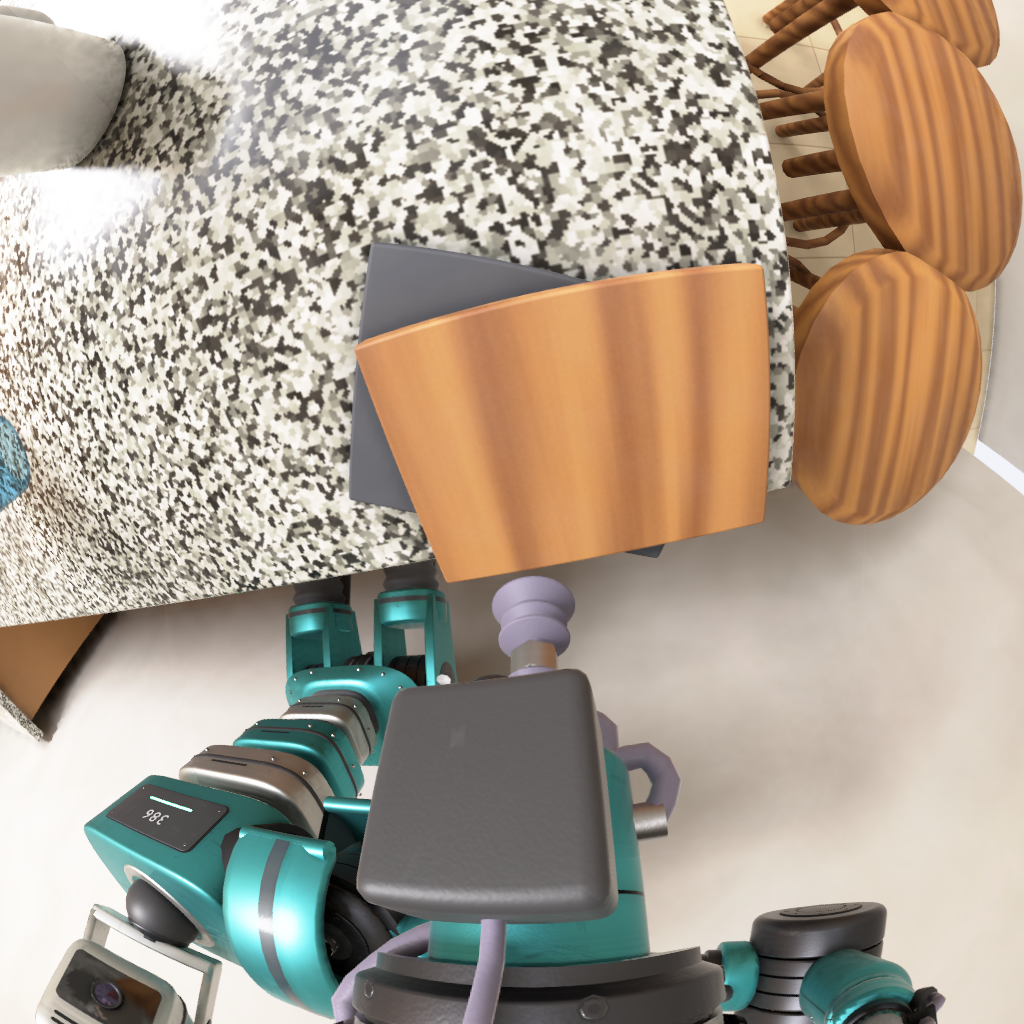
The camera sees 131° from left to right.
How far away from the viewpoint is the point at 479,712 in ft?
0.195

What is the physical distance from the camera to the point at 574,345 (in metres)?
0.154

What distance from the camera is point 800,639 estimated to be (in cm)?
72.5

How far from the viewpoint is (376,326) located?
16.3 centimetres

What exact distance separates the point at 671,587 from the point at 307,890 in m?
0.912

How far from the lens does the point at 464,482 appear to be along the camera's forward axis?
0.610 feet

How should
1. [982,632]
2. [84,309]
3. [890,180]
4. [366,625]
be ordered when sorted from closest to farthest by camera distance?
1. [84,309]
2. [890,180]
3. [982,632]
4. [366,625]

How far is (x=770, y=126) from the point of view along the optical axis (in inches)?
27.19

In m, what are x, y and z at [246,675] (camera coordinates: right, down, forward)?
(-0.728, 0.448, 1.025)

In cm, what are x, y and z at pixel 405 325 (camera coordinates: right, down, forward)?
(-4.2, -7.4, 16.3)

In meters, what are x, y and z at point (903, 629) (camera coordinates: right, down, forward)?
(0.786, 0.236, 0.637)

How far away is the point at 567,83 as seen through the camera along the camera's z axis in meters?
0.118

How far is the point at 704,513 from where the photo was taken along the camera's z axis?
19.2 centimetres

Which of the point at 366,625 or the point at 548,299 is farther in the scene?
the point at 366,625

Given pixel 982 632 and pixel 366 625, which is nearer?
pixel 982 632

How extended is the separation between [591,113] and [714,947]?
31.62 inches

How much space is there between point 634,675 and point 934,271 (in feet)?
2.688

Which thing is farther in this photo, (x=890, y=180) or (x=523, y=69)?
(x=890, y=180)

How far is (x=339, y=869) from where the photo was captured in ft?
0.680

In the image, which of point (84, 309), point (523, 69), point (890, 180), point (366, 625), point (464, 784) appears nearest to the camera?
point (464, 784)

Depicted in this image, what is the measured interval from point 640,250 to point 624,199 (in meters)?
0.023

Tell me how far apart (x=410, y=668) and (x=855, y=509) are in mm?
682

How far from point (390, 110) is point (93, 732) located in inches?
70.43
